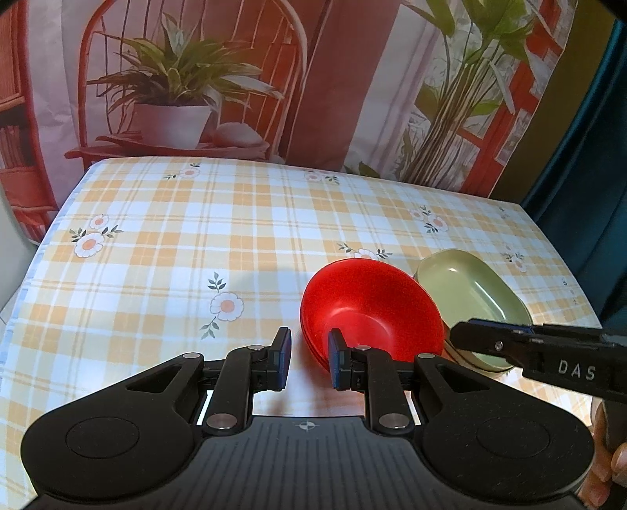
depth to the spot at [150, 216]	314 millimetres
the green square plate at [470, 290] camera depth	332 millimetres
front-most of the table at [156, 255], the spot at [211, 146]	the table at [156, 255]
